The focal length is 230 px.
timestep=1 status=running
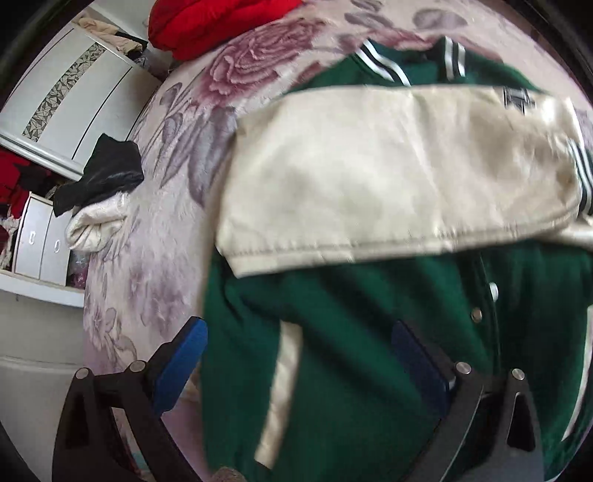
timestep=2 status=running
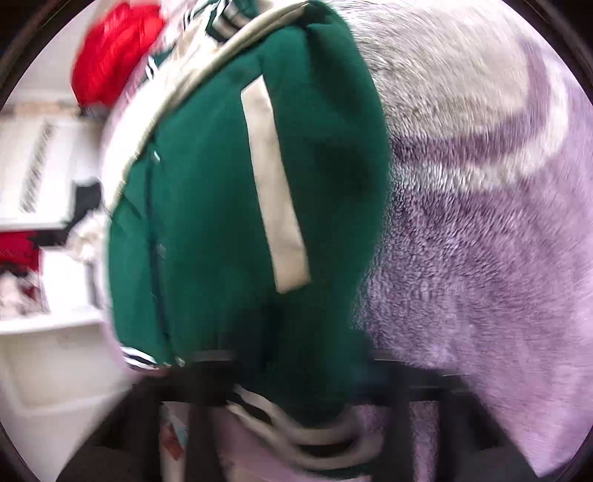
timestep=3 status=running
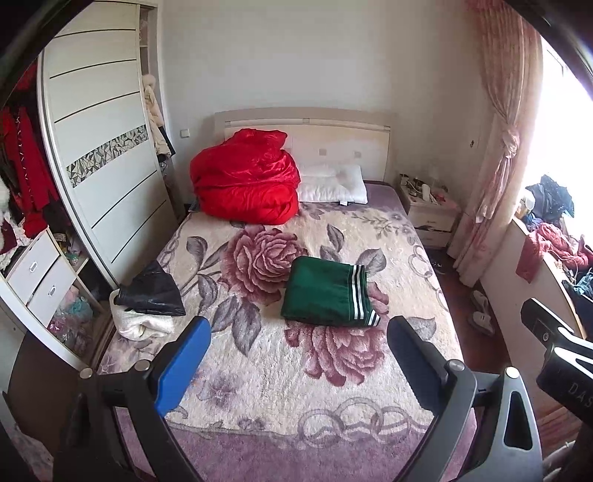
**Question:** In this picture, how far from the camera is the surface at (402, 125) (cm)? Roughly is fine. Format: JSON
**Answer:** {"value_cm": 148}

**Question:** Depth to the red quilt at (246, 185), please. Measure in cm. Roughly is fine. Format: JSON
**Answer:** {"value_cm": 122}

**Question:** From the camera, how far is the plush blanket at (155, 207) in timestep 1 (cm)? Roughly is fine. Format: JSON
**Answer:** {"value_cm": 38}

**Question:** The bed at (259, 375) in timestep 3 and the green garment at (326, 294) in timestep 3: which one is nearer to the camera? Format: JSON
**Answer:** {"value": "bed"}

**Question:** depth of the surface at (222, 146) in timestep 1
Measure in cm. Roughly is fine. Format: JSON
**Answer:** {"value_cm": 34}

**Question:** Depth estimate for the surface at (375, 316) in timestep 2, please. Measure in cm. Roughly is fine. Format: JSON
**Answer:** {"value_cm": 14}

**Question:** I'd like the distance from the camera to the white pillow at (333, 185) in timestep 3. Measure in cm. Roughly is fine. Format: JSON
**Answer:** {"value_cm": 142}

